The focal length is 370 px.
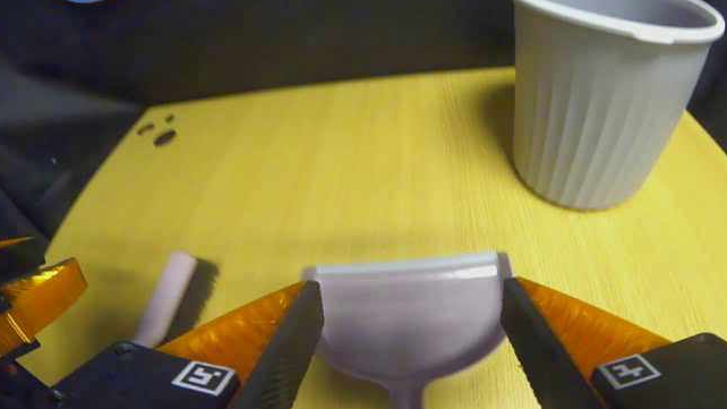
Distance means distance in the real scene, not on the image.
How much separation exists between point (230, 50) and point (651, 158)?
0.637m

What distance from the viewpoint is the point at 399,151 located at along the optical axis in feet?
1.752

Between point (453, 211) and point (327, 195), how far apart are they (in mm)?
172

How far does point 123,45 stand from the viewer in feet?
1.603

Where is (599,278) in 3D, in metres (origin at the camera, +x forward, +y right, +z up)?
(0.341, 0.258, -0.109)

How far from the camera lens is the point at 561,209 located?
1.353 feet

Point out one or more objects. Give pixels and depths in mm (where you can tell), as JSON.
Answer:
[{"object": "white ribbed garbage bin", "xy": [605, 94]}, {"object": "matching dustpan", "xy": [407, 320]}, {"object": "broom", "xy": [167, 297], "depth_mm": 358}, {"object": "table", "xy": [360, 173], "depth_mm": 518}]

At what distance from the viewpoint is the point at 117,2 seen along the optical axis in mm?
403

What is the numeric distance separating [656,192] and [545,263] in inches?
8.44

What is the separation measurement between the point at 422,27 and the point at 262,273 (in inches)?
17.73

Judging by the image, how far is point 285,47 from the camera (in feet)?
1.725

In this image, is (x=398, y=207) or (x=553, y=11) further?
(x=398, y=207)

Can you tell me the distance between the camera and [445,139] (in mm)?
532

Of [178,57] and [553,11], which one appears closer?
[553,11]

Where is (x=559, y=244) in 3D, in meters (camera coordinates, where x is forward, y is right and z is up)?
(0.383, 0.227, -0.063)

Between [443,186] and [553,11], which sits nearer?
[553,11]

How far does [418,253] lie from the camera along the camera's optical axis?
418mm

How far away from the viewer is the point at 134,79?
582mm
